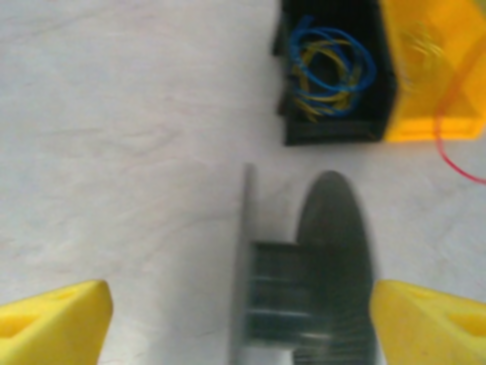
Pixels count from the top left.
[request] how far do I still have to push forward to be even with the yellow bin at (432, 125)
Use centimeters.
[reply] Approx. 27.2cm
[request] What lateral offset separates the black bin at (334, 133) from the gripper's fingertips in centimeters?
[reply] 11.1cm to the right
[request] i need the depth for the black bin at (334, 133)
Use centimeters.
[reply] Approx. 34.4cm
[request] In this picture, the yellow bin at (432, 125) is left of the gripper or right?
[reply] Right
